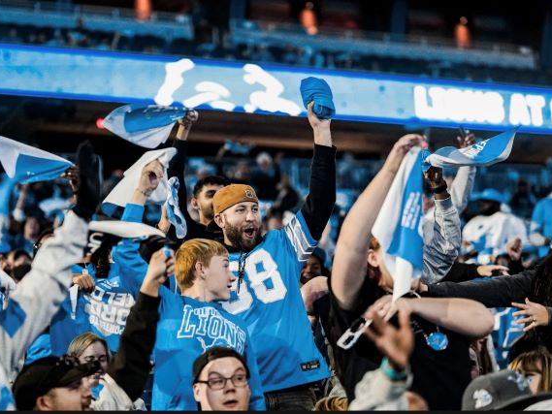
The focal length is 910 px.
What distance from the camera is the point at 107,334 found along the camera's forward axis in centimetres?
518

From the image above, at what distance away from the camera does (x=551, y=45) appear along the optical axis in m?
33.3

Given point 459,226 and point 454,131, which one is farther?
point 454,131

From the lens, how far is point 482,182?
55.1 feet

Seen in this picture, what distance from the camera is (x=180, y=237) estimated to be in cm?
549

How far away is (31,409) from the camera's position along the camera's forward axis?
3556 mm

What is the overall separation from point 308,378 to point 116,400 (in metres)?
1.16

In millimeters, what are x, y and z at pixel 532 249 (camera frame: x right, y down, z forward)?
(2734, 456, 9666)

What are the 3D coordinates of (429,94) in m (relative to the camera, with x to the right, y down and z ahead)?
(1.51, -1.11, 8.89)

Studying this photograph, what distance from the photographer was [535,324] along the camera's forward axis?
4243 mm

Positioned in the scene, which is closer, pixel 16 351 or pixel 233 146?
pixel 16 351

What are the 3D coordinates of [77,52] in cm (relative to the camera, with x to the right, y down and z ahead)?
(-192, -149, 875)

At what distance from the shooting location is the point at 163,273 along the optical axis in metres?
3.81

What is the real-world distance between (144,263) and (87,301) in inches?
40.1

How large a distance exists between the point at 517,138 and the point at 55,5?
506 inches

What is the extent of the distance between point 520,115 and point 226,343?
228 inches

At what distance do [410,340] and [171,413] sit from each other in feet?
2.80

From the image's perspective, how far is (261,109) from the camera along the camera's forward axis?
26.8 feet

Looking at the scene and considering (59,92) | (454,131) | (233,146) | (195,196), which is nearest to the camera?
(195,196)

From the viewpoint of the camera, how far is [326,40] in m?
27.3

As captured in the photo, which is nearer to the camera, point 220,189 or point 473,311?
point 473,311

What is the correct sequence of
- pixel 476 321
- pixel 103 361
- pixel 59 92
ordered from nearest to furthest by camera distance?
pixel 476 321
pixel 103 361
pixel 59 92

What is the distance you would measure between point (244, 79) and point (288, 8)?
83.9ft
